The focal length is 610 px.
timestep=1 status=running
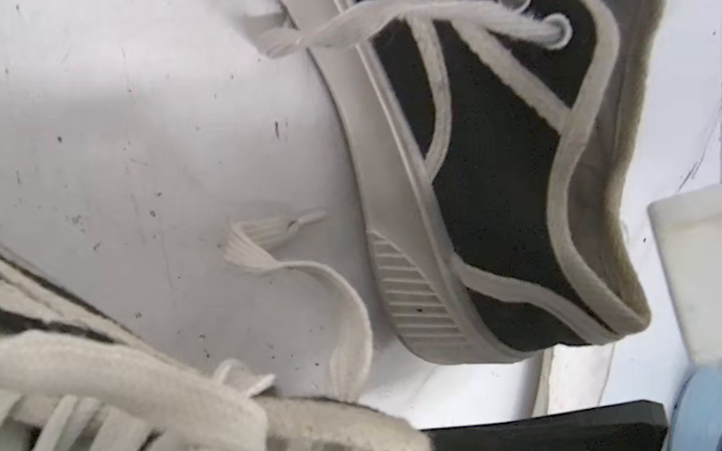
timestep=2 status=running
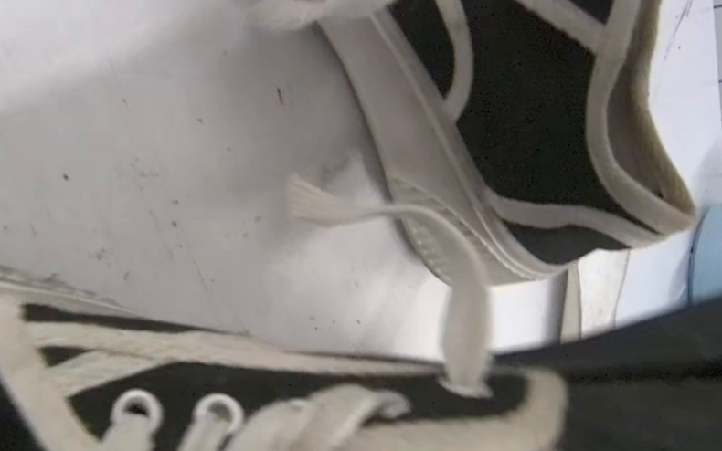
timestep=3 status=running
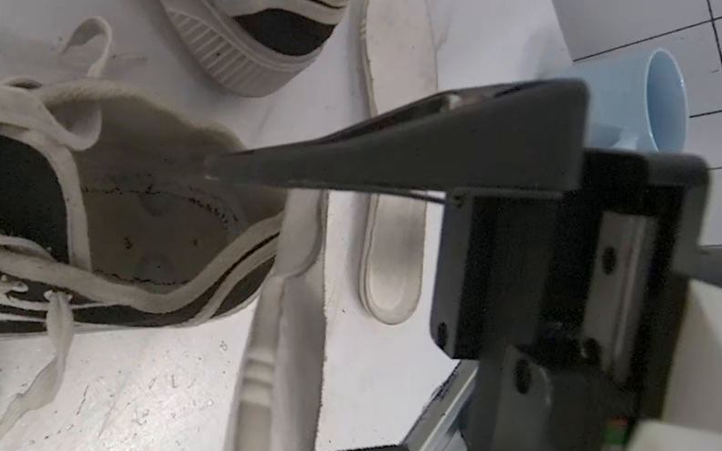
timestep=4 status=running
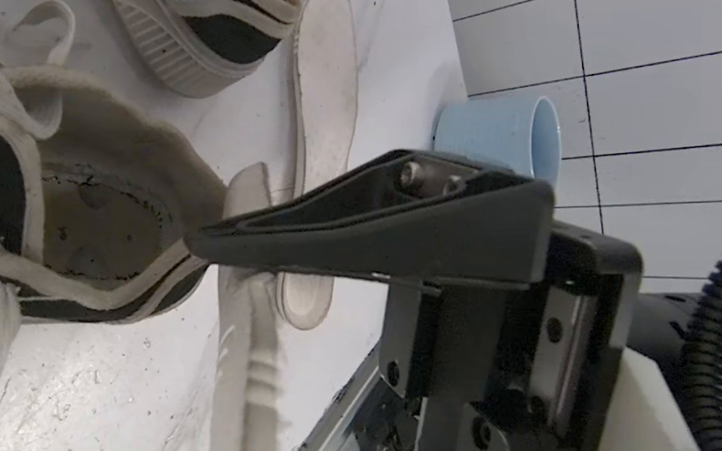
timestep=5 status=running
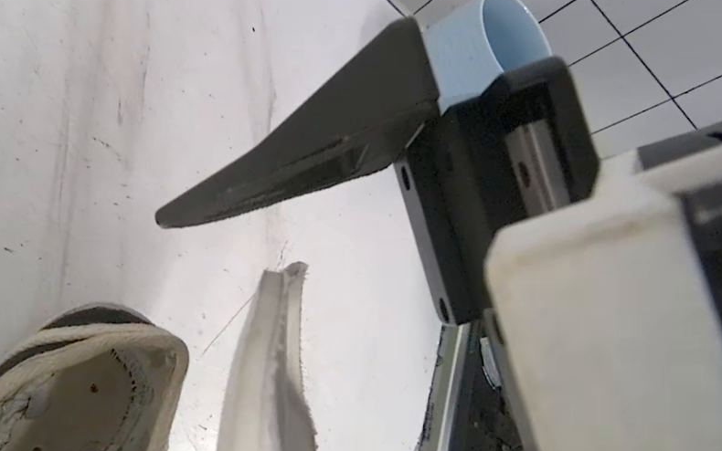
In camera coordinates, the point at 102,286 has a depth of 29.7 cm.
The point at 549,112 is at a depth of 15.8 cm.
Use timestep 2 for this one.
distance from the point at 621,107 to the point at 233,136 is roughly 10.9 cm
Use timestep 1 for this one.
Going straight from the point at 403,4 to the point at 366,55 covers 2.5 cm.
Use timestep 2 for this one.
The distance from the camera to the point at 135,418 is 9.0 cm.
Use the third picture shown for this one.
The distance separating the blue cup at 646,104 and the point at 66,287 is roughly 46.8 cm.
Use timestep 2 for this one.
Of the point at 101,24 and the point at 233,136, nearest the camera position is the point at 101,24.
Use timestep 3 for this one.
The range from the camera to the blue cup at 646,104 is 53.0 cm.
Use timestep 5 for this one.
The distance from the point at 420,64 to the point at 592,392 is 8.7 cm.
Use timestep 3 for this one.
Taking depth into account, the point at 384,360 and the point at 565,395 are 28.2 cm apart.
